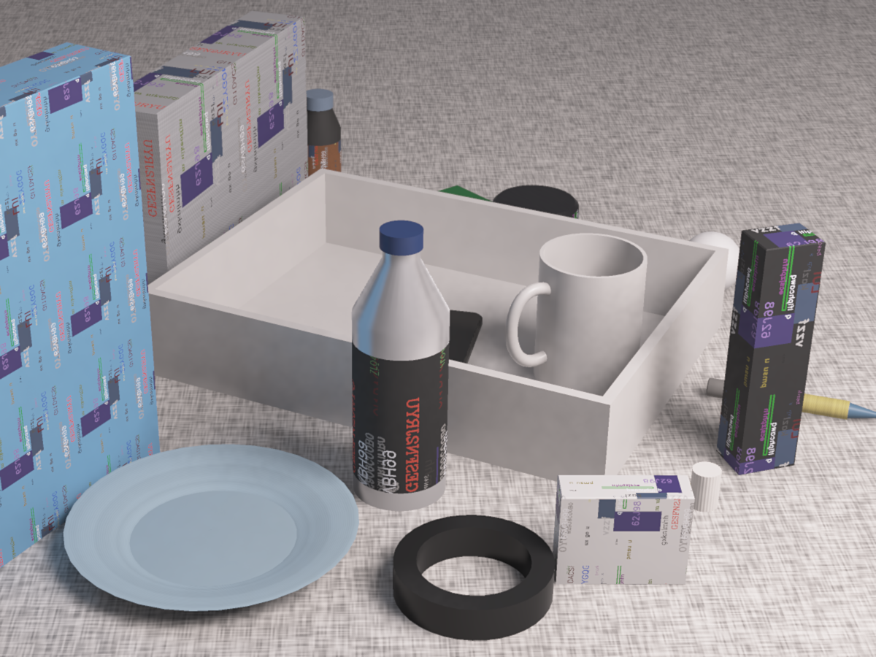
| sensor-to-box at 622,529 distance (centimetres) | 105 |
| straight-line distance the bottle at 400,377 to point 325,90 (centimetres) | 58 |
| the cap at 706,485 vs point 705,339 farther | point 705,339 |
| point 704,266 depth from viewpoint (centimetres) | 134 |
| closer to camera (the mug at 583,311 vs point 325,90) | mug at 583,311 |
